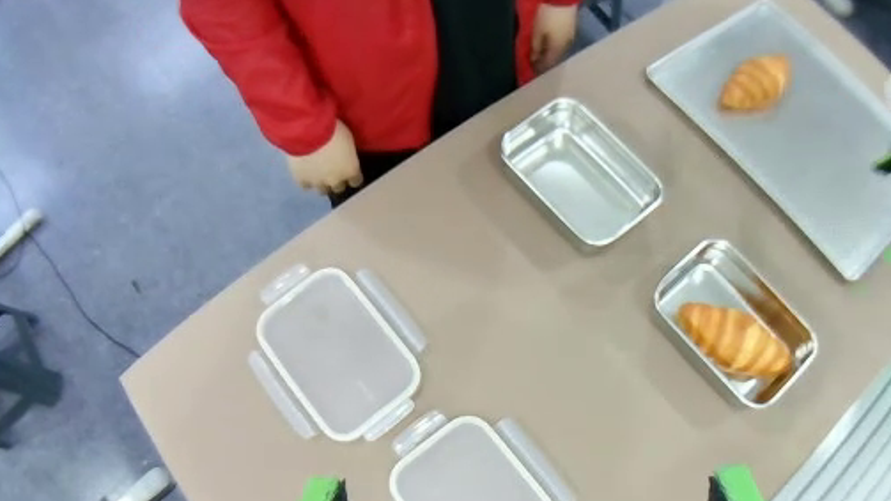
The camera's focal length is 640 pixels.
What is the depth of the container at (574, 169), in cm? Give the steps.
Actual size: about 18.6 cm
Edge pixels: (527, 121), (633, 227)
Apparent size = sqrt((633 - 527)^2 + (227 - 121)^2) = 150 px
Depth = focal length * actual size / apparent size = 640 * 18.6 / 150 = 79.4 cm
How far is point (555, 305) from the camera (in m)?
0.743
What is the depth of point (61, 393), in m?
1.476
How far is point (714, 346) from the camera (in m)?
0.706
